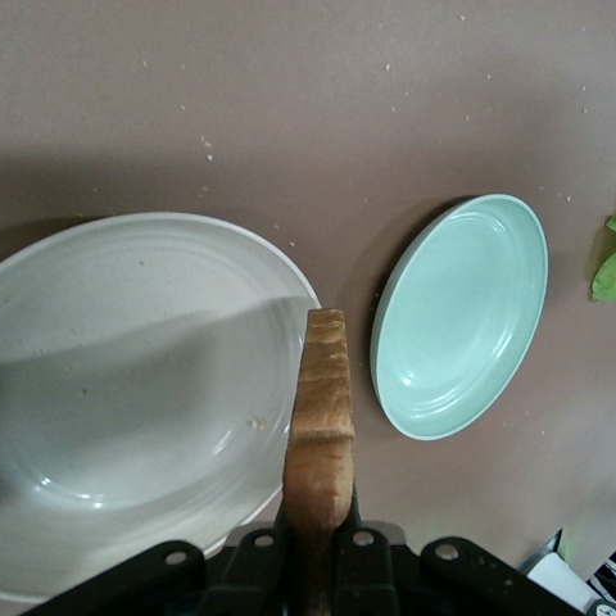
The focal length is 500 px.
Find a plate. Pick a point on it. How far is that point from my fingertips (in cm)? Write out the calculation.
Where the fingertips would meet: pixel (322, 501), depth ≈ 16.4 cm
Plate: pixel (461, 300), depth ≈ 41.0 cm
Ahead = object depth - fingertip depth = 41.0 - 16.4 = 24.6 cm
Right of the fingertips ≈ 9.9 cm
Down from the fingertips ≈ -7.2 cm
Total distance = √(ahead² + right² + down²) = √(24.6² + 9.9² + (-7.2)²) = 27.5 cm
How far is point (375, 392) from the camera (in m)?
0.354
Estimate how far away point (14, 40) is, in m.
0.181
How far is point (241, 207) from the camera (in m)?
0.261
